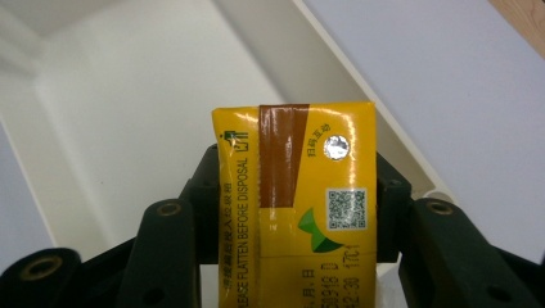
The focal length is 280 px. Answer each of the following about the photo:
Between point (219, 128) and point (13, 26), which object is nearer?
point (219, 128)

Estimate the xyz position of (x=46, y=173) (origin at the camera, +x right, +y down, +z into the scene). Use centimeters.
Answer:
(-16.1, 1.5, 19.8)

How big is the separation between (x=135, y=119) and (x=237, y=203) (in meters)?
0.19

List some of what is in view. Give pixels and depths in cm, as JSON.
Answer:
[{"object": "yellow drink carton", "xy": [296, 205], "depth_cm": 7.3}]

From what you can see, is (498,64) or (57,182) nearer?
(57,182)

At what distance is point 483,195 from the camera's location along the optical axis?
0.21 m

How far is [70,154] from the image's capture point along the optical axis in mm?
218

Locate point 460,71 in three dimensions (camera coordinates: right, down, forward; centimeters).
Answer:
(16.4, -7.2, 24.1)

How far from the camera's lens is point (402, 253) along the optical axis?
0.08 metres

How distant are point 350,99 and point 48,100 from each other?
9.48 inches

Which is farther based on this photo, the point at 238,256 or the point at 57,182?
the point at 57,182

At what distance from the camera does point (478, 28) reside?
0.826 feet

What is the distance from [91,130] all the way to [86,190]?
0.160ft

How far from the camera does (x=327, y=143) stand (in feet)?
0.24

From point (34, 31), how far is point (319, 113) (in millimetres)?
277

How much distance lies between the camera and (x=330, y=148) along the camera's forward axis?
73 mm

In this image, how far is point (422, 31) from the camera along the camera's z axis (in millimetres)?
251

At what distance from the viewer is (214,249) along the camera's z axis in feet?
0.25
